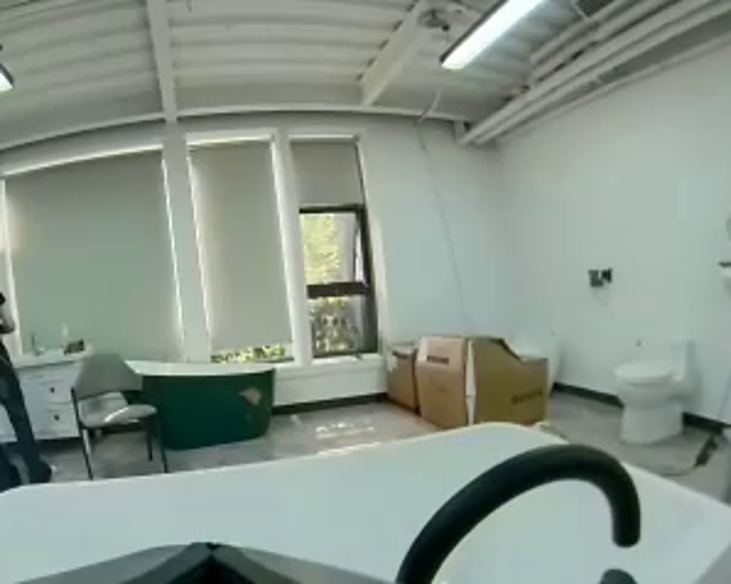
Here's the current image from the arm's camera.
<question>Judging by depth only, is the faucet @ (x=528, y=467) nearer to the viewer than pixel (x=334, y=320)?</question>
<answer>Yep.</answer>
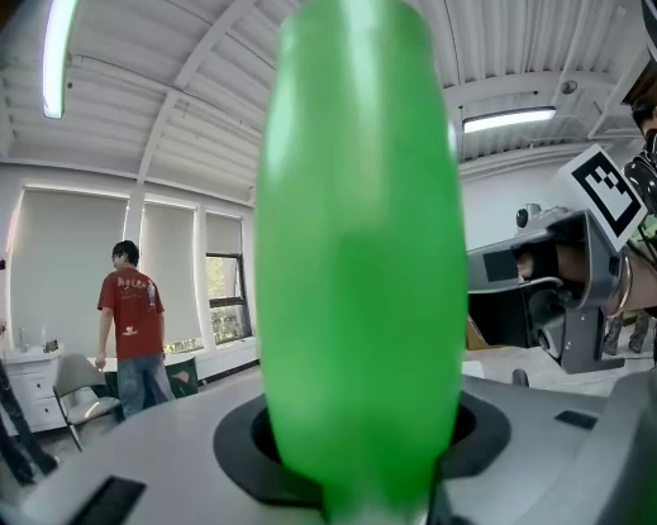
<question>Judging by depth only, is pixel (x=206, y=124) nearer to the viewer than pixel (x=519, y=359)?</question>
<answer>Nope.</answer>
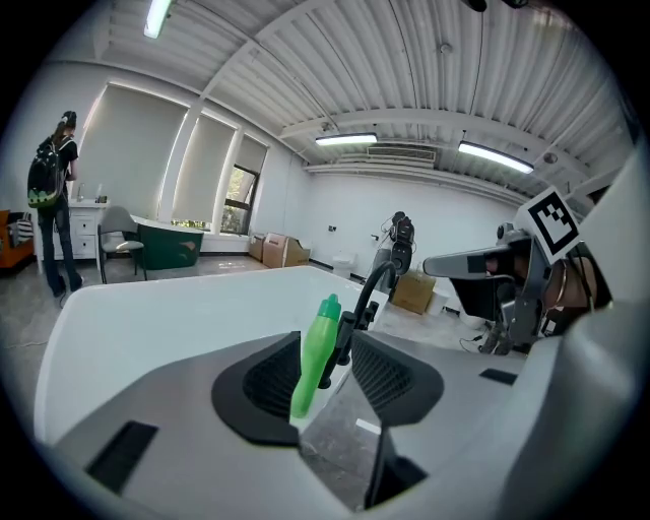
<question>Judging by depth only, is the bottle @ (x=312, y=354) nearer to the viewer than pixel (x=450, y=322)?</question>
<answer>Yep.</answer>
